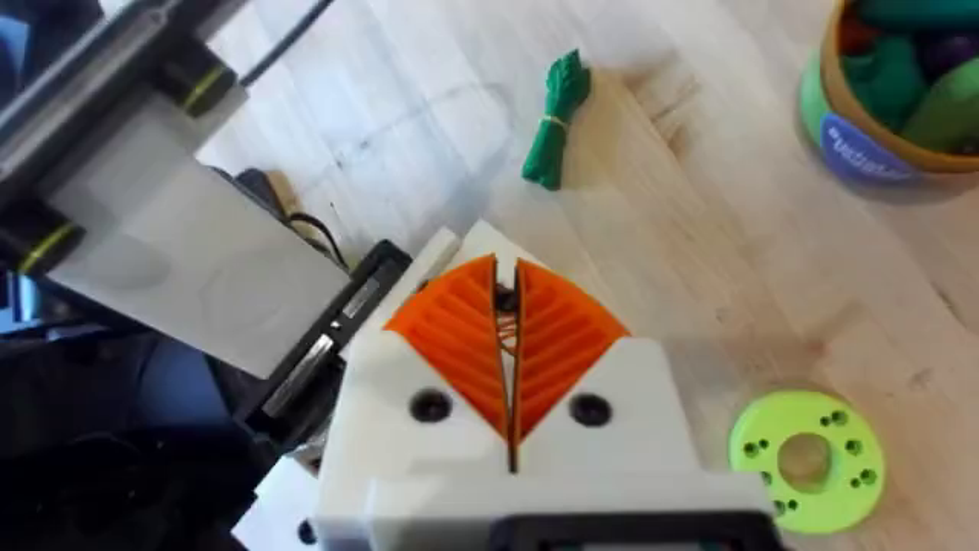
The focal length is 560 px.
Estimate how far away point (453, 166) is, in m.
0.444
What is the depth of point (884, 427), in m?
0.366
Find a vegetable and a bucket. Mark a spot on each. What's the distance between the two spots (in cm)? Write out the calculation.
Vegetable: pixel (554, 114), depth ~ 41.6 cm
Bucket: pixel (878, 146), depth ~ 30.8 cm
Offset across the image ~ 17.4 cm
Depth offset = 41.6 - 30.8 = 10.8 cm
Straight-line distance = sqrt(offset across the image**2 + depth offset**2) = sqrt(17.4**2 + 10.8**2) = 20.5 cm
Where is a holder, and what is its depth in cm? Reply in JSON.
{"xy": [153, 251], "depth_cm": 18.4}
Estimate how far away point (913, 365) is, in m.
0.367
